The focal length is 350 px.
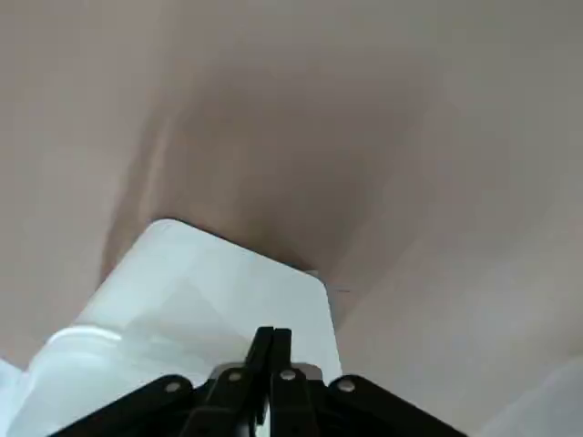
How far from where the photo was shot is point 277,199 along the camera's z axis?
0.22 m

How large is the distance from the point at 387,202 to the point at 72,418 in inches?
7.39

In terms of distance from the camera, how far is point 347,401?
0.10 meters

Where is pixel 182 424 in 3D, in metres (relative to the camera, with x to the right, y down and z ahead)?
(-0.030, 0.056, 0.096)

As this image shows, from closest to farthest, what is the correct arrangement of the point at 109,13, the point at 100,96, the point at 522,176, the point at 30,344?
the point at 109,13
the point at 100,96
the point at 522,176
the point at 30,344

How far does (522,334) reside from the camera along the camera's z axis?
28.4 cm

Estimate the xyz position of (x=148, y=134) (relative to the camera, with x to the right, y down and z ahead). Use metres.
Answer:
(-0.083, -0.049, 0.201)

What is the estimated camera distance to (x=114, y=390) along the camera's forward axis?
12.9 cm

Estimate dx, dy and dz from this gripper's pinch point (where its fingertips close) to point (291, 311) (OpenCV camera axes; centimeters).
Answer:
(0.8, -0.2, 4.5)

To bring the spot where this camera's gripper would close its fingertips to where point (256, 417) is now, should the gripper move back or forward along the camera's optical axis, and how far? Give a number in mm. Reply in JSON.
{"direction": "back", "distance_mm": 42}

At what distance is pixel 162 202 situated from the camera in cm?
22.4

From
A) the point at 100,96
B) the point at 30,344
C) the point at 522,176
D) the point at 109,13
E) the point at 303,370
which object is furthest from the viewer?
the point at 30,344

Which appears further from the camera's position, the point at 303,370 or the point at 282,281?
the point at 282,281

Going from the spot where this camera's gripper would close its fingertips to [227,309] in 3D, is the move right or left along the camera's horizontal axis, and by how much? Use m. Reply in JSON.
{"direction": "left", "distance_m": 0.025}

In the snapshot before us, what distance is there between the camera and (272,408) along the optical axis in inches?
3.42

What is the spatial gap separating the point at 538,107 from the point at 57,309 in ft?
1.17

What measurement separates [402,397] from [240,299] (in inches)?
9.06

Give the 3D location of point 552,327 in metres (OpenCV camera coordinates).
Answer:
(0.207, 0.086, 0.279)

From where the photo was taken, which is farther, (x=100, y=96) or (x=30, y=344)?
(x=30, y=344)

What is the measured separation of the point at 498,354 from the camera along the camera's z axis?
298 mm

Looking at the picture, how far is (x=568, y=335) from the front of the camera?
28.4 cm

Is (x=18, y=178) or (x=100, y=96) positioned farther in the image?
(x=18, y=178)

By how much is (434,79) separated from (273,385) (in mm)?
167

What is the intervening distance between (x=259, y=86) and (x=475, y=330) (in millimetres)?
248

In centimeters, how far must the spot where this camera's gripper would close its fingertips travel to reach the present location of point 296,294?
6.3

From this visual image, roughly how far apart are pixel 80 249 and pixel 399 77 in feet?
0.77

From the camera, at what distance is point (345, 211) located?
22.6 cm
